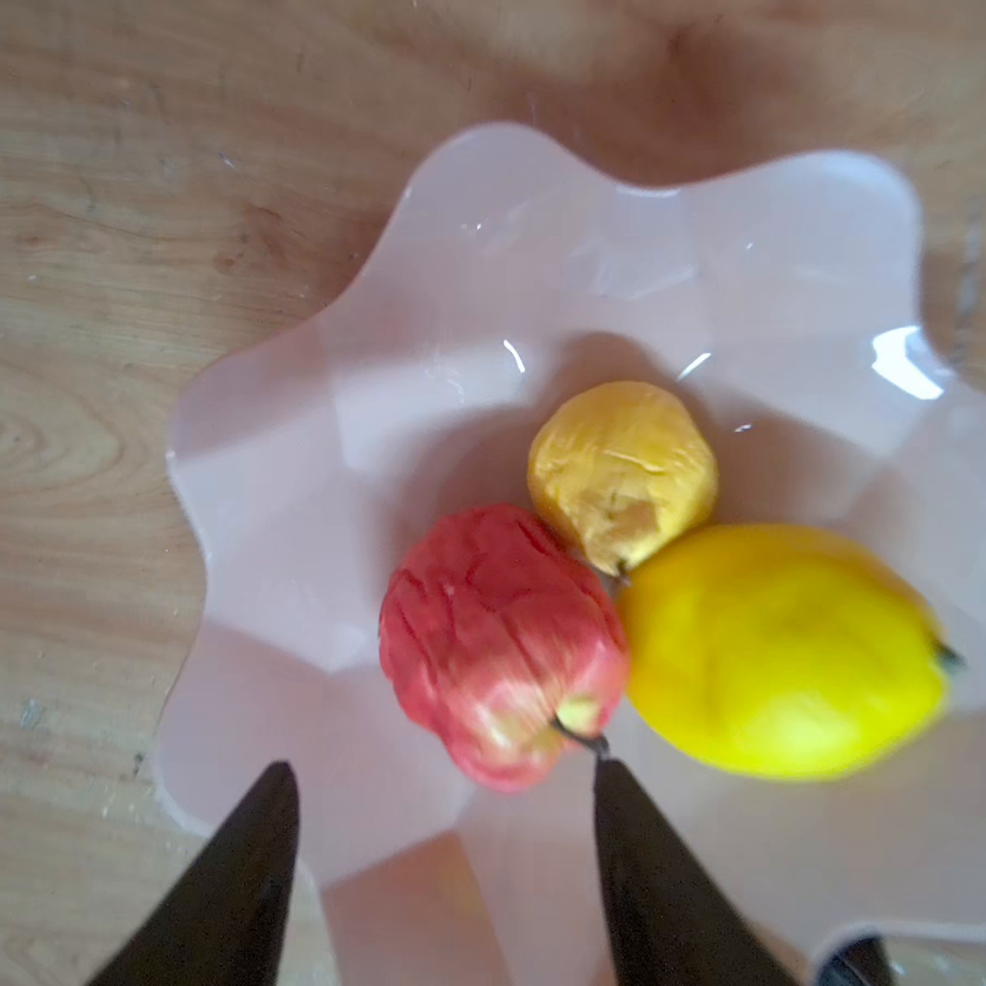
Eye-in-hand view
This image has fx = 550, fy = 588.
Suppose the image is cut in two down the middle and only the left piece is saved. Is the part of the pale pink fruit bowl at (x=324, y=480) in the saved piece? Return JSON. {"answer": "yes"}
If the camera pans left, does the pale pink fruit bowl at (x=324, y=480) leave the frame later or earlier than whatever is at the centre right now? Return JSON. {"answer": "later"}
